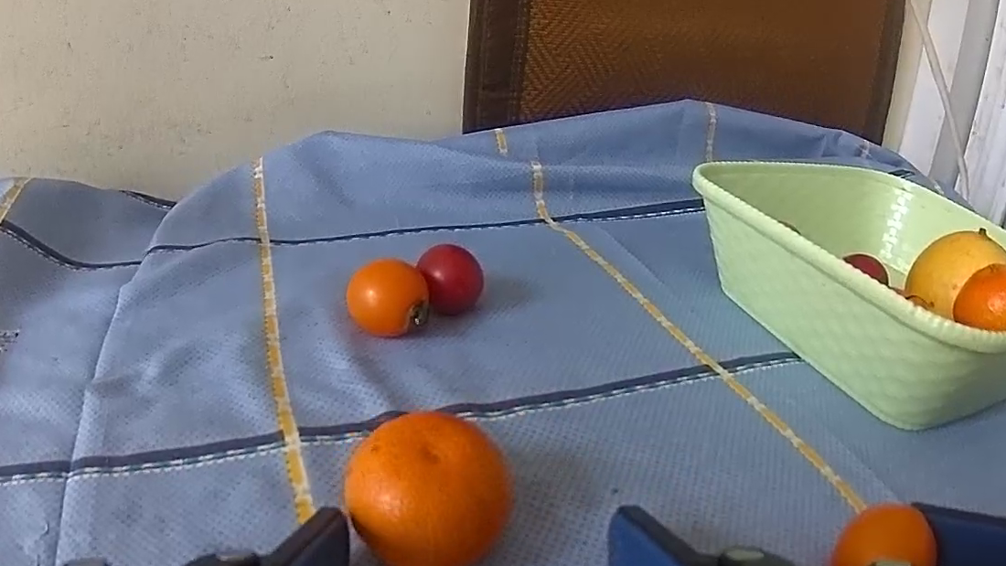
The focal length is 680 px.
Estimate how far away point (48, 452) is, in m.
0.181
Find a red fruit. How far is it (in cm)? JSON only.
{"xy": [454, 276], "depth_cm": 25.9}
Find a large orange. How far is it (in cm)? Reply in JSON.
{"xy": [428, 486], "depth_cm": 14.8}
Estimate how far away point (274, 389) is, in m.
0.217
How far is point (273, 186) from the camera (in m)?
0.351
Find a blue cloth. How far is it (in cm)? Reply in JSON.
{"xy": [52, 383], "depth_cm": 20.9}
